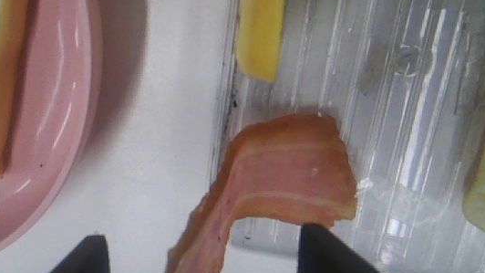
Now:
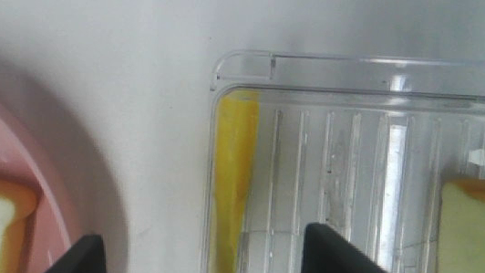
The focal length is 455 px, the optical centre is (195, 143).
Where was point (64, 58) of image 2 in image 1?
out of view
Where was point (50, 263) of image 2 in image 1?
[59, 23]
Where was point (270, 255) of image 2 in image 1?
[311, 22]
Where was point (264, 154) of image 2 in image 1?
out of view
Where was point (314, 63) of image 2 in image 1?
out of view
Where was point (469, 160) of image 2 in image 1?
out of view
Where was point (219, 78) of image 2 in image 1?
out of view
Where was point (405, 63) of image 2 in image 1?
out of view
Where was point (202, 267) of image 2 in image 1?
[231, 38]
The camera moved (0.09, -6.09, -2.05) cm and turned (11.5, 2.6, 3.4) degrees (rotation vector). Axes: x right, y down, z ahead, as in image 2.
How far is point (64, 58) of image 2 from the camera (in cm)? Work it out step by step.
Match in image 1: out of view, so can't triangulate
Depth by eye: about 19.9 cm
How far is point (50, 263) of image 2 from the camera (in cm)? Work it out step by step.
Match in image 1: (59, 23)
Lens distortion: small
With the camera's turn undone = (59, 23) rotated by (-11.5, -2.6, -3.4) degrees = (36, 125)
Parallax in y = 125 - 263 = -138 px
Pixels from centre = 125 - 143 = -18 px
Depth = (focal length * move down - pixels from centre * move ahead) / parallax = (455 * (-6.09) - (-18) * (-2.05)) / (-138) = (-2770.95 - 36.9) / (-138) = -2807.85 / (-138) = 20.3 cm
